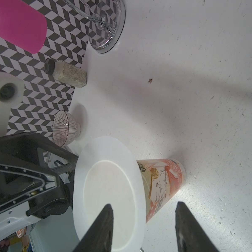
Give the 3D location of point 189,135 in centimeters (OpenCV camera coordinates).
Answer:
(12.2, 1.6, 26.1)

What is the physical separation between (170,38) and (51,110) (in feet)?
1.547

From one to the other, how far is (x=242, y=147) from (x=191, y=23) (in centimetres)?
23.9

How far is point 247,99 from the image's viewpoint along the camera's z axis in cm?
21.1

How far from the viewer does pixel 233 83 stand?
0.226 m

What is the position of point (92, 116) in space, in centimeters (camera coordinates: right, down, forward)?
(-10.6, -2.8, 45.9)

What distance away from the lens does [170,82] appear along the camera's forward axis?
298 millimetres

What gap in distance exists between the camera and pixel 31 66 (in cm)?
46.4

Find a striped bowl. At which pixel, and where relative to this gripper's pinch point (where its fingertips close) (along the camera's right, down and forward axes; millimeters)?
[66,127], offset (-205, -47, 398)

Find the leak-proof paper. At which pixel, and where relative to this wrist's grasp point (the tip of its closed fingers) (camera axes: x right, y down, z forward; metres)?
(109, 191), offset (-0.023, 0.008, 0.047)

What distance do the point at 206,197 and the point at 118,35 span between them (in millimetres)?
428

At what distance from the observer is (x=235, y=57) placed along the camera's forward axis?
22.7cm

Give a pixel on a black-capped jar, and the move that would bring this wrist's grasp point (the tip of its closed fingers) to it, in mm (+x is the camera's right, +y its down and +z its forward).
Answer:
(66, 73), offset (-179, -199, 338)

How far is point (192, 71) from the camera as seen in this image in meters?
0.271

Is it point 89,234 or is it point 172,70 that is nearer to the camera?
point 89,234

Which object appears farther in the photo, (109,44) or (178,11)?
(109,44)

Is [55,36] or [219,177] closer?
[219,177]

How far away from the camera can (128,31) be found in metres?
0.391

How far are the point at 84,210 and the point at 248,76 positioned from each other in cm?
29.5

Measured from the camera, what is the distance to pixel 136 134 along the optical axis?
34.1 cm
